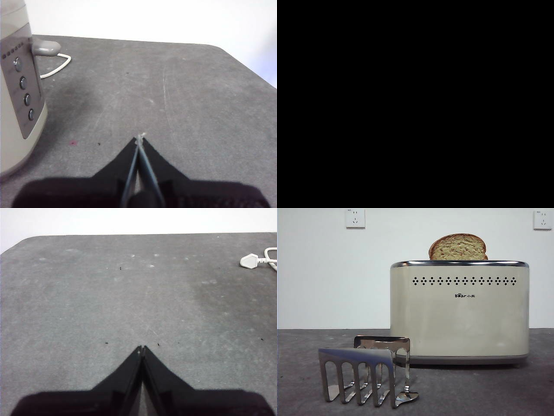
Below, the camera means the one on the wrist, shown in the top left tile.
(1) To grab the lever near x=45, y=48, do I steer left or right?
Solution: Left
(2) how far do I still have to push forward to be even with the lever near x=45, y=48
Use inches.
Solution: 4.6 in
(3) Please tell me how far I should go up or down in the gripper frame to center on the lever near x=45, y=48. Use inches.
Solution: Up by 2.0 in
